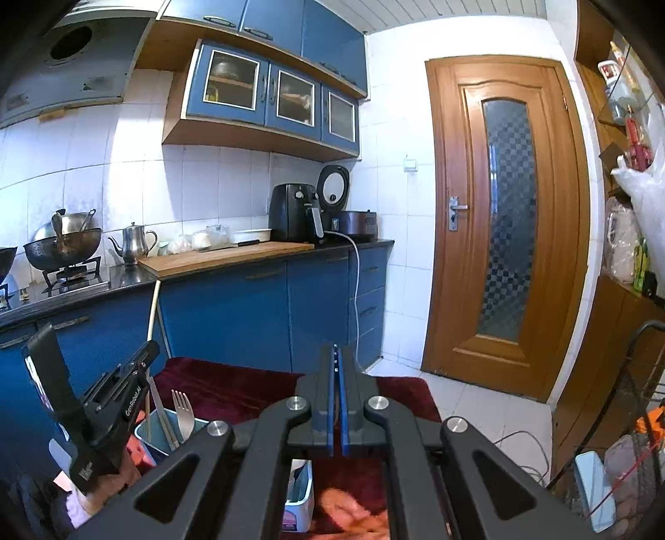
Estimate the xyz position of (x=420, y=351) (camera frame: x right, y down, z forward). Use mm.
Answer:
(546, 392, 1491)

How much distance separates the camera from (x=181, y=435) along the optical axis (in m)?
0.232

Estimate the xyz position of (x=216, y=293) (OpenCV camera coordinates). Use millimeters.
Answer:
(-346, 16, 702)

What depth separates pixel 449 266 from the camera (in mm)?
1254

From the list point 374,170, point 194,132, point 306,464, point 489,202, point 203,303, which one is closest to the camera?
point 306,464

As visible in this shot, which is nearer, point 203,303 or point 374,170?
point 203,303

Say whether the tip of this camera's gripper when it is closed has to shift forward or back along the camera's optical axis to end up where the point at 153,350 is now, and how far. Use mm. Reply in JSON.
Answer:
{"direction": "forward", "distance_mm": 87}

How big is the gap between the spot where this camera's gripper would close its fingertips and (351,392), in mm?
46

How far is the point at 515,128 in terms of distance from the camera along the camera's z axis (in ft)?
2.753

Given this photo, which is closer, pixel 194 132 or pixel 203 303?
pixel 203 303

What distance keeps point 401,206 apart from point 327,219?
438 millimetres

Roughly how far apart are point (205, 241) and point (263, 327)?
424 millimetres

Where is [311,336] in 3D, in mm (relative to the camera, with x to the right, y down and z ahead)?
(-91, 208, 1081)

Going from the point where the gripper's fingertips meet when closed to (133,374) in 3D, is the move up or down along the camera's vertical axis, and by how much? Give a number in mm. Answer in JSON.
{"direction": "down", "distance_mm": 39}

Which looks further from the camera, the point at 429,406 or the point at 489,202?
the point at 489,202

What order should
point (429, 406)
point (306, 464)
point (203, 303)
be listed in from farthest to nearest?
point (203, 303)
point (429, 406)
point (306, 464)

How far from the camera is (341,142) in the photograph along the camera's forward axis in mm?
1292

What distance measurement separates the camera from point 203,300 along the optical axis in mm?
670

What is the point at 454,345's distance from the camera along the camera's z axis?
4.310 feet

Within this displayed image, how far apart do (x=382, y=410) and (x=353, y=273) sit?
118.0 cm

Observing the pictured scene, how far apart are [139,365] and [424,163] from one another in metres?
1.466

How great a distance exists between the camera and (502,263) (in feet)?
3.537

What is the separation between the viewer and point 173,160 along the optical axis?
89.0cm

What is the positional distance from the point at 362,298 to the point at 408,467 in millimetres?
1301

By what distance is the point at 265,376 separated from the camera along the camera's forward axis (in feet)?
1.631

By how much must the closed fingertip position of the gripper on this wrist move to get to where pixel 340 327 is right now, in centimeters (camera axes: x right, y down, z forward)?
(3.5, 15.2, 110.3)

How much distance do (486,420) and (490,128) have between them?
149.0 cm
